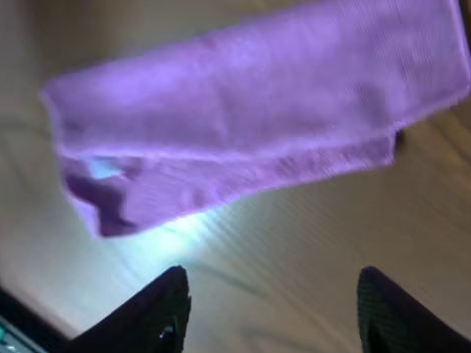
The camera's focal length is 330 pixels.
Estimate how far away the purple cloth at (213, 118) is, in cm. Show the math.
Physical size ≈ 32.1 cm
Edges: (59, 160), (468, 51)
Size in the image = √((468 − 59)² + (160 − 51)²) = 423 px
Distance = focal length × physical size / size in the image = 330 × 32.1 / 423 = 25.0 cm
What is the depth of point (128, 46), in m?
0.259
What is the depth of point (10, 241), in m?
0.337
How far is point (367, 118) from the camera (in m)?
0.236
